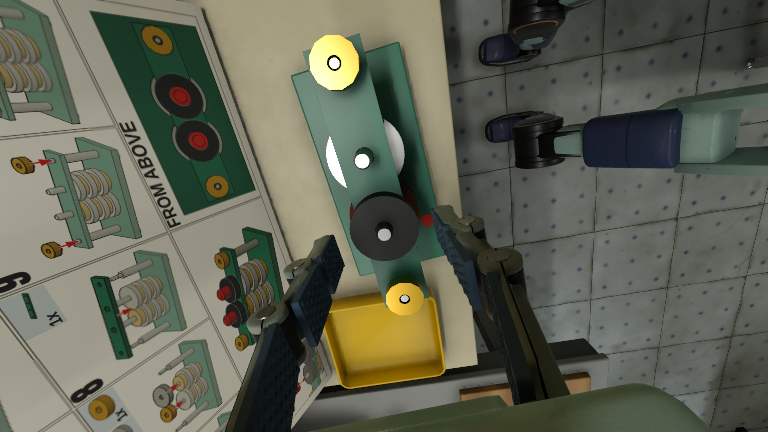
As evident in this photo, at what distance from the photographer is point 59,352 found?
173 millimetres

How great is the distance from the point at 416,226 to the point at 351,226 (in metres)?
0.047

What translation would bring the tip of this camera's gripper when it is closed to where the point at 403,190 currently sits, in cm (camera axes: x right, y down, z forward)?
(1.4, -4.2, 6.3)

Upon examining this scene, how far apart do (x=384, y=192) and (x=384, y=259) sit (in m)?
0.050

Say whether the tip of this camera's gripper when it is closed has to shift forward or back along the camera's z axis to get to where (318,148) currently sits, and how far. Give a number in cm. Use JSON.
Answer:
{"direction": "forward", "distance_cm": 10.3}

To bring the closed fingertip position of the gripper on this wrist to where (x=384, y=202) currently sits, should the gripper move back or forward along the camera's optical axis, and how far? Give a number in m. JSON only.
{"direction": "forward", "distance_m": 0.030}

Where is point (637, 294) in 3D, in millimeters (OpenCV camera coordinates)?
(1125, 348, 1269)

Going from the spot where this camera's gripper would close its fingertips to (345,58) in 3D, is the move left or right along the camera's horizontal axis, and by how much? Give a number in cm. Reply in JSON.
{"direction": "left", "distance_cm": 2.4}

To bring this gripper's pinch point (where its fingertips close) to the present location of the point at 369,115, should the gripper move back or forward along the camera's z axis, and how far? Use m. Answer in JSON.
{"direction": "forward", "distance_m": 0.025}

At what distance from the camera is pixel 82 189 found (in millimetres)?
183

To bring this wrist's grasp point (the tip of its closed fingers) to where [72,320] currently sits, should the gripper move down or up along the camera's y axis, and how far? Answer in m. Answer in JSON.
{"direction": "down", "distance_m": 0.044}

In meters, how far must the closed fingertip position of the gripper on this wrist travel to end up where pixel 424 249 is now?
0.143

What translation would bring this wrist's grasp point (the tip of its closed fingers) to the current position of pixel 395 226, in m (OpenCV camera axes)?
(0.007, -0.013, 0.035)

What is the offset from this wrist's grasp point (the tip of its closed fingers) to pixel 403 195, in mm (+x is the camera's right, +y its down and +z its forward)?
(15, -38, 64)

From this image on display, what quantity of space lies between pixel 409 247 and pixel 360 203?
48 millimetres

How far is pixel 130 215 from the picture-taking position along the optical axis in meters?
0.203

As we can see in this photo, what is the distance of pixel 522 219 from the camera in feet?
3.796

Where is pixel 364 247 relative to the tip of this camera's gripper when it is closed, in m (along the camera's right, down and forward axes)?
(-0.016, 0.002, 0.041)

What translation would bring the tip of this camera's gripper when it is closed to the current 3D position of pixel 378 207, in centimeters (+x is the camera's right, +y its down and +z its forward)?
(-0.5, -2.7, 3.1)

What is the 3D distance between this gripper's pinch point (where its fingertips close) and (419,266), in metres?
0.070
